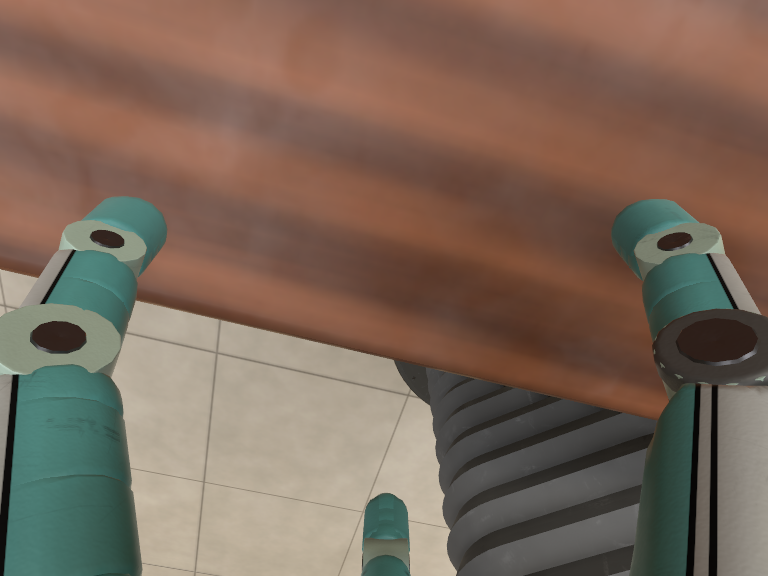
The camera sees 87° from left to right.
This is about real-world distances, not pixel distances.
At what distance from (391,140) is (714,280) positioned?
0.364ft

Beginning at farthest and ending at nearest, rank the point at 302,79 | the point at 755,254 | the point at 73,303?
the point at 755,254
the point at 302,79
the point at 73,303

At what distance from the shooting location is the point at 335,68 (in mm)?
142

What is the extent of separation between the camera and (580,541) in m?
0.339

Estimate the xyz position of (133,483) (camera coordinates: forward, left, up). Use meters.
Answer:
(1.543, 0.956, -0.746)

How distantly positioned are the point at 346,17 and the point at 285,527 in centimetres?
189.3

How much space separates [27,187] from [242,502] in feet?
5.642

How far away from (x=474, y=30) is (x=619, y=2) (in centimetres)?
4.7

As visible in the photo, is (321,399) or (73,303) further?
(321,399)

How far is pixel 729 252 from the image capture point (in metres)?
0.170

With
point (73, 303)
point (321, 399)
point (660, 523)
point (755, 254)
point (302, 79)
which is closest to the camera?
point (660, 523)

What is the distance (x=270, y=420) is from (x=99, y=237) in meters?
1.412

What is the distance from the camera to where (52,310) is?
0.069m

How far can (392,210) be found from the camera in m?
0.165

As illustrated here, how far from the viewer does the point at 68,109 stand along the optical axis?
15.0 cm

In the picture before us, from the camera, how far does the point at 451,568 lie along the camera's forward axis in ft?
5.773

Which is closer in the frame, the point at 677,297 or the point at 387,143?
the point at 677,297

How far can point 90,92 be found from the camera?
0.147 metres

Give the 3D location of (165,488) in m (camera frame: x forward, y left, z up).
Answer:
(1.553, 0.839, -0.770)

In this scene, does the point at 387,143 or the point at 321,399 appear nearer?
the point at 387,143

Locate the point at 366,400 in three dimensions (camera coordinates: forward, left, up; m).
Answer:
(1.335, 0.058, -0.371)

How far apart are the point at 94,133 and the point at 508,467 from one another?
17.40 inches

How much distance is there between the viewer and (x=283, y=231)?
17.0 cm
